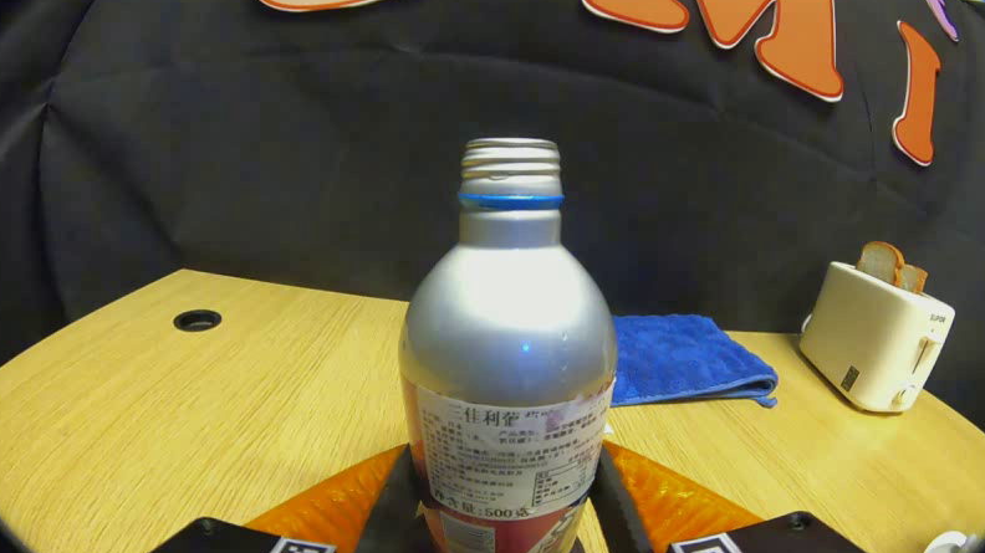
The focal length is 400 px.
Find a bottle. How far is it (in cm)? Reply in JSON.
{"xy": [506, 337], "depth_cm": 8.5}
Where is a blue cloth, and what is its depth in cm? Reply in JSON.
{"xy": [683, 362], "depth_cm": 34.6}
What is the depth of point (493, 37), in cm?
32.1
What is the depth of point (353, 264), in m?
0.428
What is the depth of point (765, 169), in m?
0.388
